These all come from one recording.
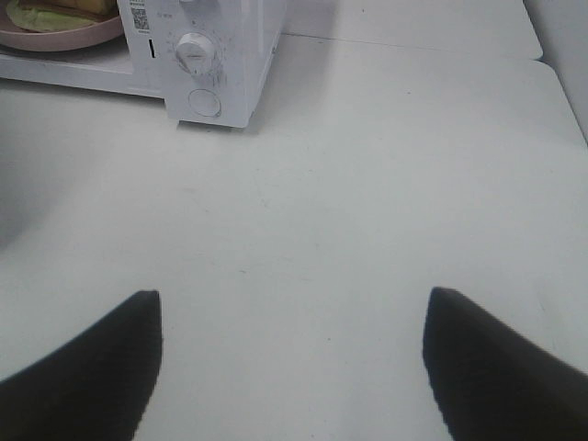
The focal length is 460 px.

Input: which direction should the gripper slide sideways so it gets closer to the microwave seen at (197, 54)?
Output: Left.
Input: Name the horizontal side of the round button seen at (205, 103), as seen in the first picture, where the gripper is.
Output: Right.
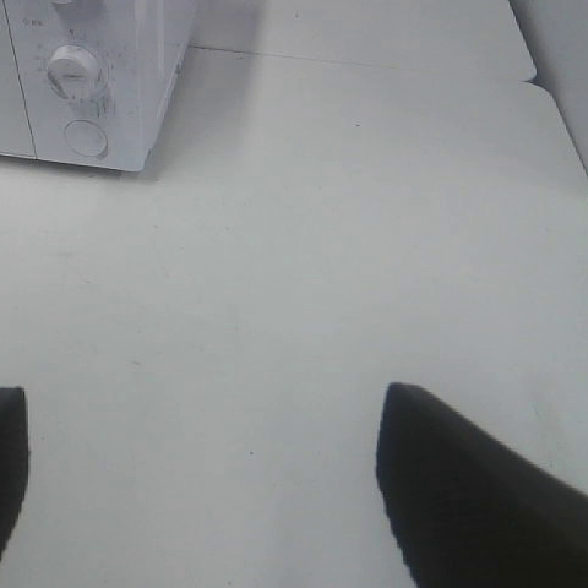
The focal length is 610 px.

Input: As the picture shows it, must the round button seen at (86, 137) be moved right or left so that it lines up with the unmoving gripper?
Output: Right.
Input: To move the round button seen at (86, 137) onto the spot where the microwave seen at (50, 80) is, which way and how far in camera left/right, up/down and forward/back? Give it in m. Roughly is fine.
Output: 0.01 m left, then 0.03 m up, then 0.06 m back.
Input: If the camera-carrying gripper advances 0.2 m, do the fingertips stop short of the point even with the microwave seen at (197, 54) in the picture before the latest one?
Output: Yes.
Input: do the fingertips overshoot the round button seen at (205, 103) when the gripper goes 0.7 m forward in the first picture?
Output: Yes.
